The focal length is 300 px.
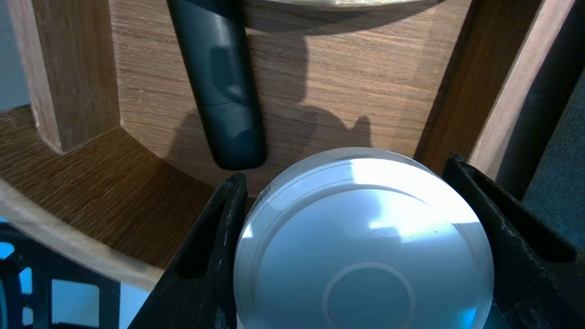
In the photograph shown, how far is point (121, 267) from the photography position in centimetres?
16.9

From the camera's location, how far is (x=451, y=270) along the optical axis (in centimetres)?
6.9

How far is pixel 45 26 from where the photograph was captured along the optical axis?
0.538 feet

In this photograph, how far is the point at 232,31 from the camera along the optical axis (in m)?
0.194

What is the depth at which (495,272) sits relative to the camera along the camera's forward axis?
74mm

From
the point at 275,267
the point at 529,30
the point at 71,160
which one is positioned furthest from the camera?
the point at 71,160

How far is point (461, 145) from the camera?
0.591 ft

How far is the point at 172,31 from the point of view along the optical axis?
0.210 meters

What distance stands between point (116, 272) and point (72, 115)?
10.6cm

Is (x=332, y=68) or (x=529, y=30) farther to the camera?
(x=332, y=68)

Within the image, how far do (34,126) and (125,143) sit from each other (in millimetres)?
60

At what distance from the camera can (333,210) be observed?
6.8cm

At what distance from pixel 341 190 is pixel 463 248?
0.105 ft

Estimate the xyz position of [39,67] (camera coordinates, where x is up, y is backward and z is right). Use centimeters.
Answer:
(5.6, -16.6, -14.5)

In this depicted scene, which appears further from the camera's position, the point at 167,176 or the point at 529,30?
the point at 167,176

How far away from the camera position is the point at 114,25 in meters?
0.211

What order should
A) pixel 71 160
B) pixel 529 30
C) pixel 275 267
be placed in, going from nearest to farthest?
pixel 275 267 < pixel 529 30 < pixel 71 160

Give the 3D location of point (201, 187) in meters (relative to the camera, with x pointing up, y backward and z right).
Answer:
(-0.019, -0.257, -0.080)

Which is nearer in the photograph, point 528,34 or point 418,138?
point 528,34

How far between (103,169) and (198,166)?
0.234 feet

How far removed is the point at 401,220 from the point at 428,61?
0.177m

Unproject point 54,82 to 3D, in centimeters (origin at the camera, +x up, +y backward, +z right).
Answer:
(5.0, -17.4, -14.3)

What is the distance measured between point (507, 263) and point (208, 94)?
0.192m
